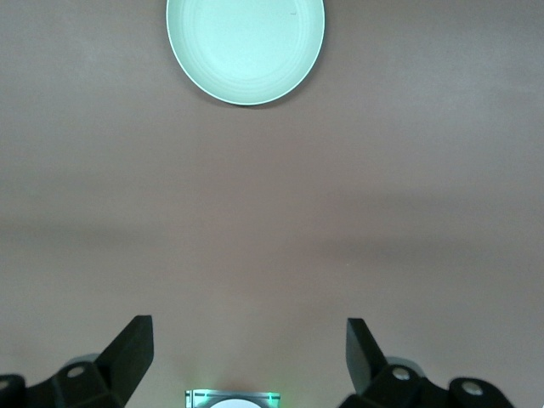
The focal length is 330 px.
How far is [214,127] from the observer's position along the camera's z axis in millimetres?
529

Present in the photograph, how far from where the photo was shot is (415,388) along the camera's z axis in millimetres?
98

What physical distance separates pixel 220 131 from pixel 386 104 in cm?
27.0

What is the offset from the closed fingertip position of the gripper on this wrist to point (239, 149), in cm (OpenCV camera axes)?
(-4.6, -15.2, 37.5)

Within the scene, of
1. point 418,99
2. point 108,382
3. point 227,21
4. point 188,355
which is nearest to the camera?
point 108,382

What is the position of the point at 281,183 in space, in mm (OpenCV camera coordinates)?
(13, -37, 556)

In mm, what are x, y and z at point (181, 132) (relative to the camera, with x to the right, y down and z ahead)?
(-150, -118, 530)

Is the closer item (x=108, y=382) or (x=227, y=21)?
(x=108, y=382)

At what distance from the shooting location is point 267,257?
592 millimetres

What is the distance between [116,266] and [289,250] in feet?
1.025

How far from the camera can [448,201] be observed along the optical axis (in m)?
0.570

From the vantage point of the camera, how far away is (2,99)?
509 millimetres

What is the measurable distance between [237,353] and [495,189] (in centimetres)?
56.3

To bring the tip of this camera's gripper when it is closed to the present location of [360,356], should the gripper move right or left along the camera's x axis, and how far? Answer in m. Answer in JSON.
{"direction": "right", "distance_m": 0.043}

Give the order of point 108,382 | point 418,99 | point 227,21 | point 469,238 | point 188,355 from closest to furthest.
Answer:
point 108,382
point 227,21
point 418,99
point 469,238
point 188,355

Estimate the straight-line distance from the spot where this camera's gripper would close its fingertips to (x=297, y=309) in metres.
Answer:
0.482

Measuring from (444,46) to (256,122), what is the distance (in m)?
0.313

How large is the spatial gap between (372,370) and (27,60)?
0.625m

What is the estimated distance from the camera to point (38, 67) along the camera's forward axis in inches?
19.61

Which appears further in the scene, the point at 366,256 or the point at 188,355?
the point at 188,355

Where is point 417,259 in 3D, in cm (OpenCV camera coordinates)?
(26.2, 9.9, 59.9)

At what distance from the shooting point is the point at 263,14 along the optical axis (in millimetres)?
484

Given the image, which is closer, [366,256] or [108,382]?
[108,382]

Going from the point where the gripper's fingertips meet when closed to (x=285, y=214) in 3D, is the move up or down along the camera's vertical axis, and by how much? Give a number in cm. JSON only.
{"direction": "up", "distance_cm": 4.4}

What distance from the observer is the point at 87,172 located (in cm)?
54.3

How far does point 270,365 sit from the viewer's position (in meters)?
0.657

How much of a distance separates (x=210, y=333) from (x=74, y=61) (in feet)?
1.705
